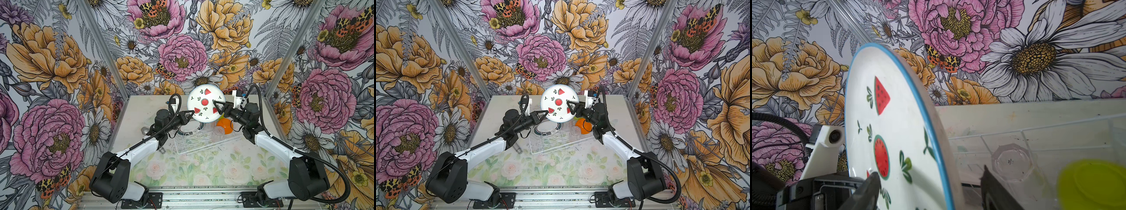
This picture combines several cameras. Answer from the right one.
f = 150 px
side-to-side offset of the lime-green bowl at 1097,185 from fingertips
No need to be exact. 22 cm right
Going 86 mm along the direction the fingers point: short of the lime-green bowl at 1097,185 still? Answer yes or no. no
